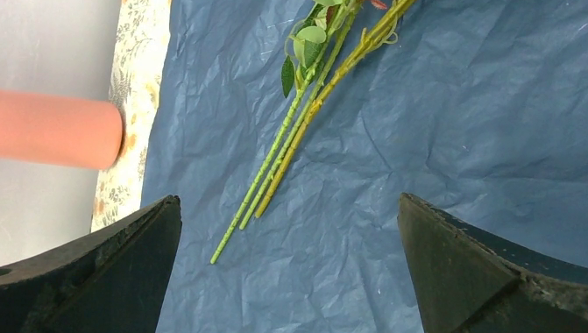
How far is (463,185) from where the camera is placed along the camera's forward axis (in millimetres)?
230

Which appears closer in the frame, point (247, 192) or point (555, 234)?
point (555, 234)

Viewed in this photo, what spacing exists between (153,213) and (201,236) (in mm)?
326

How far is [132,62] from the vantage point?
656 mm

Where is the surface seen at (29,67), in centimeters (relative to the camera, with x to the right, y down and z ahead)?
(-50.8, -18.9, 71.1)

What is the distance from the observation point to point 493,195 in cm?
21.8

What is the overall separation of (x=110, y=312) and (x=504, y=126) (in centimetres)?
21.6

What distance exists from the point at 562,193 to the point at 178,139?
0.408 m

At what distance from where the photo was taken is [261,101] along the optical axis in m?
0.370

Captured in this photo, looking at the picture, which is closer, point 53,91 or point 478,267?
point 478,267

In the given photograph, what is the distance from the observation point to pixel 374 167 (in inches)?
10.81

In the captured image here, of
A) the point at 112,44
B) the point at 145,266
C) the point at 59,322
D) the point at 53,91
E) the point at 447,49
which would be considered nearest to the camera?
the point at 59,322

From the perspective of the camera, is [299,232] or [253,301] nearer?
[299,232]

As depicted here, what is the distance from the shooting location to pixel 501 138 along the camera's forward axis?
0.218m

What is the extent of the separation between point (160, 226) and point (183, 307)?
0.363 meters

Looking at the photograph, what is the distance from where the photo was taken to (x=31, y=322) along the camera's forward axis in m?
0.065

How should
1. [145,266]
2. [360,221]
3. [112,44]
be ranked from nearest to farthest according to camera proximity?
[145,266], [360,221], [112,44]

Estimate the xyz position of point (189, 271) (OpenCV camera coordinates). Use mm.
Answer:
(-123, 123, 448)

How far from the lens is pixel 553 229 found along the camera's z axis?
195mm

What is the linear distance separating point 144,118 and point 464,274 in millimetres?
582

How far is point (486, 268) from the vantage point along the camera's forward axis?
8.2 cm

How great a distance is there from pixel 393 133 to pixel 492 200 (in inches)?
3.08

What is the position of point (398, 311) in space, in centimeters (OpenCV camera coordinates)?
(6.9, 9.5, 25.2)
